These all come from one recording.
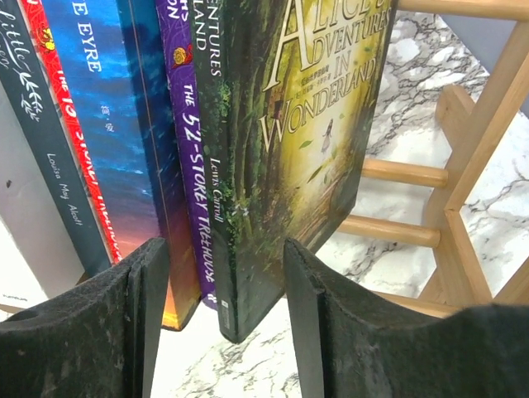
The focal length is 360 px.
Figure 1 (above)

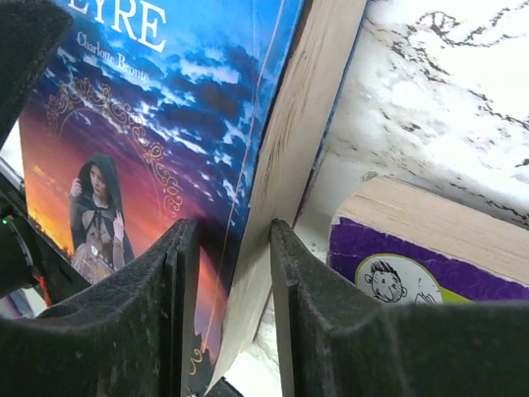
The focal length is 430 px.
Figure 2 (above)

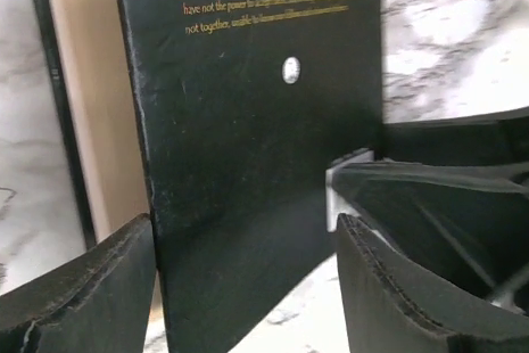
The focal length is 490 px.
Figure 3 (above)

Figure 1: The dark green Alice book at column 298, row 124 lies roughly 5.8 cm from the fingertips.
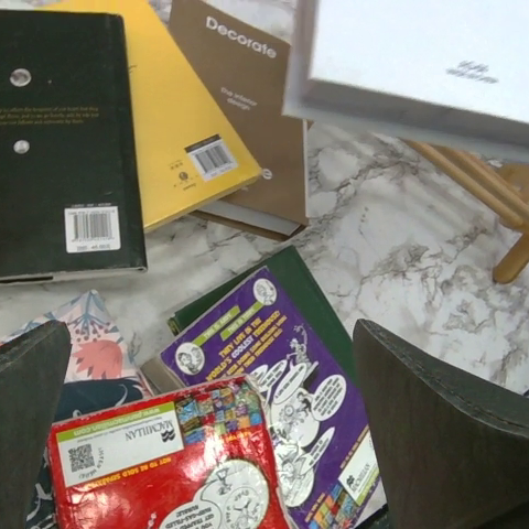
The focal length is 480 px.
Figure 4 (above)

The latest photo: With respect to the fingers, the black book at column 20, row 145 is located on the left.
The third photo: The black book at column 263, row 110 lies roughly 4.6 cm from the fingertips.
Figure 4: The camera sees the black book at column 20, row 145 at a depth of 33.1 cm.
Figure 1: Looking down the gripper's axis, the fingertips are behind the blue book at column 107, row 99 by 1.7 cm.
